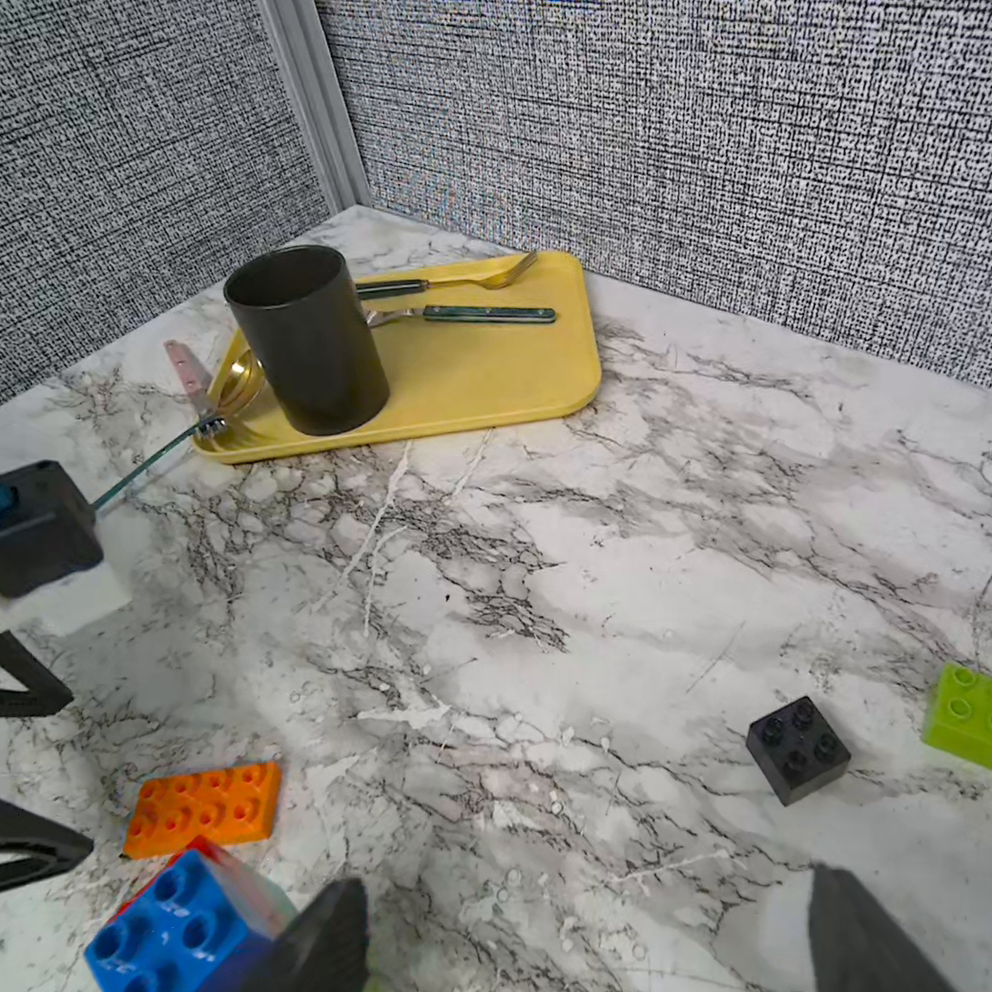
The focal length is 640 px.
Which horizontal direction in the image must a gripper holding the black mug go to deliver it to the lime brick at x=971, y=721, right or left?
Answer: right
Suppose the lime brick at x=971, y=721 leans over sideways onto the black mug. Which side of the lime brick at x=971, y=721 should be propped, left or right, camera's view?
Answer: left
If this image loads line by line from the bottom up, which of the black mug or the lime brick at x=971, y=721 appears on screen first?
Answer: the lime brick
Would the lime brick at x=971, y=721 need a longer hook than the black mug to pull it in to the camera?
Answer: no
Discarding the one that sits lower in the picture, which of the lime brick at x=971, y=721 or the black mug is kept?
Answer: the black mug
